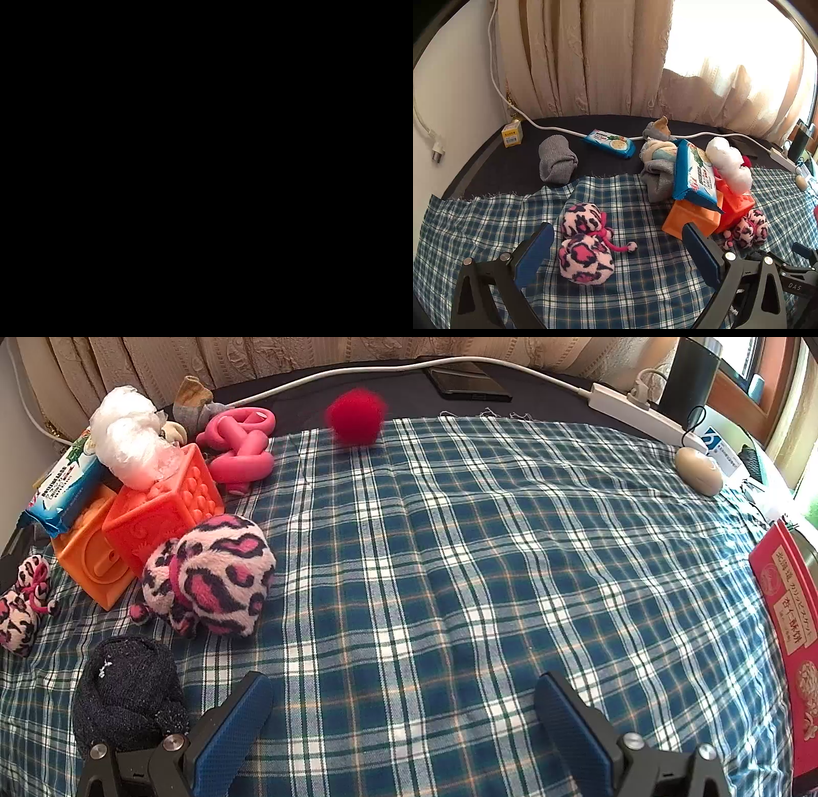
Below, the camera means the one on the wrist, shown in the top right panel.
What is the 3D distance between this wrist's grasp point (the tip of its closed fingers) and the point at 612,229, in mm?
54

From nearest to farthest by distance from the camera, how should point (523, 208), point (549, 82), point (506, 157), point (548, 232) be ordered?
1. point (548, 232)
2. point (523, 208)
3. point (506, 157)
4. point (549, 82)

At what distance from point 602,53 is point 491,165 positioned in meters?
0.369

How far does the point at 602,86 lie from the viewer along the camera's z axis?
1.210 ft

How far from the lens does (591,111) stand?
431 millimetres

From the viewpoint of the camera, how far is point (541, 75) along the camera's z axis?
32.3 centimetres

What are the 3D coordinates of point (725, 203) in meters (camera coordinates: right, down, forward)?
(0.129, 0.030, 0.152)

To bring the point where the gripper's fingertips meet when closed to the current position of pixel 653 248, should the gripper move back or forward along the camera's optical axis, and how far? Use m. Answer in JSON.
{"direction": "forward", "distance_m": 0.032}

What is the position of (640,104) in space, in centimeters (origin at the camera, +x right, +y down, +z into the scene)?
(6.6, -21.2, 41.1)

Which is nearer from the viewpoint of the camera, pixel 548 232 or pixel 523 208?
pixel 548 232

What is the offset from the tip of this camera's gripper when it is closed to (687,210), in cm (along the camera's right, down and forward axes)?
(6.9, -0.3, 1.0)

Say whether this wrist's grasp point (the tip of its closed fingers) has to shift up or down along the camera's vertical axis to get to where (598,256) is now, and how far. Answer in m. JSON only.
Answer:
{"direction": "down", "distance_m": 0.034}

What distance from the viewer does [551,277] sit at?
0.129 meters

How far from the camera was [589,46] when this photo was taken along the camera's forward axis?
27.7cm

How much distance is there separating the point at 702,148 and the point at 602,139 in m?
0.236

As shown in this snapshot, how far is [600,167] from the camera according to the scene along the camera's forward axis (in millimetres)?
264

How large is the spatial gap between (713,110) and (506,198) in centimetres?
57.4

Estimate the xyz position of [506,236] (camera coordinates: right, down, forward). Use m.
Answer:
(-0.145, 0.077, 0.155)

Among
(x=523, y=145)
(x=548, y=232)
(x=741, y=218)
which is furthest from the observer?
(x=523, y=145)

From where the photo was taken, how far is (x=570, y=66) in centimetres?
31.7

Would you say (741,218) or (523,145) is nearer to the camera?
(741,218)

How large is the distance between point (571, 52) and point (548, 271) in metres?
0.446

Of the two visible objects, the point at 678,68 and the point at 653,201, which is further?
the point at 678,68

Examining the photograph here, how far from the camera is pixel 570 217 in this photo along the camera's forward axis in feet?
0.486

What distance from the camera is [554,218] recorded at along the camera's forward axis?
0.601 feet

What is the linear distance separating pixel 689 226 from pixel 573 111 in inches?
17.46

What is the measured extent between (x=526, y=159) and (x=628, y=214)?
0.756 feet
